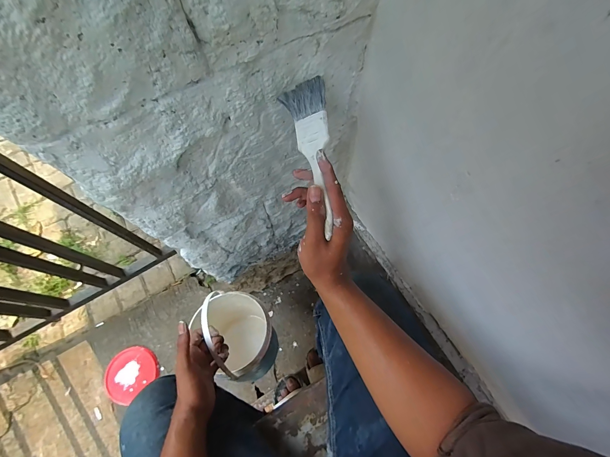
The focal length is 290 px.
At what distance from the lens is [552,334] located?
36.6cm

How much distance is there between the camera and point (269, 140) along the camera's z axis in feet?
1.489

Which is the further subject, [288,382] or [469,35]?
[288,382]

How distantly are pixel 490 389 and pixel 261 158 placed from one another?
0.653 meters

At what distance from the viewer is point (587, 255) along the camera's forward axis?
10.60 inches

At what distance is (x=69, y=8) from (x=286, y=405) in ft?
1.953

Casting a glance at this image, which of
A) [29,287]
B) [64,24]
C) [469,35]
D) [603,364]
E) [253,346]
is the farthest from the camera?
[29,287]

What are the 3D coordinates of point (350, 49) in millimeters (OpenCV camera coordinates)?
(62, -244, 400)

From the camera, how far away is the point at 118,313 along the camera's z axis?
3.617 feet

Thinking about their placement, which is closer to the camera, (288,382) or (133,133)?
(133,133)

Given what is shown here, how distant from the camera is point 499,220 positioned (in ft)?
1.136

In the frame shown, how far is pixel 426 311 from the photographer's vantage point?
69.0cm

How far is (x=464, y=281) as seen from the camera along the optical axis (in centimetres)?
47.8

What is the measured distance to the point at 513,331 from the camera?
1.415 ft

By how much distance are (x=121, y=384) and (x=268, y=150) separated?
1037 mm

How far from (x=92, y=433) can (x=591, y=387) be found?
1.317 m

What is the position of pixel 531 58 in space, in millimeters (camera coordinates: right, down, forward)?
(179, -134, 232)

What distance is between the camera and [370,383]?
0.392m

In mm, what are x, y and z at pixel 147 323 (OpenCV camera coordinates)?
(-589, 354, 1092)

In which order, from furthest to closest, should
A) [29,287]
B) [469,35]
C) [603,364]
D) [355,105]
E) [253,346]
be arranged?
[29,287] > [253,346] > [355,105] > [603,364] > [469,35]

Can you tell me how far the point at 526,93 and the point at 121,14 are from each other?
341 millimetres

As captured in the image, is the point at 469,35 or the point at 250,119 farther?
the point at 250,119

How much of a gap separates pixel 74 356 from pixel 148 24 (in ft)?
4.070
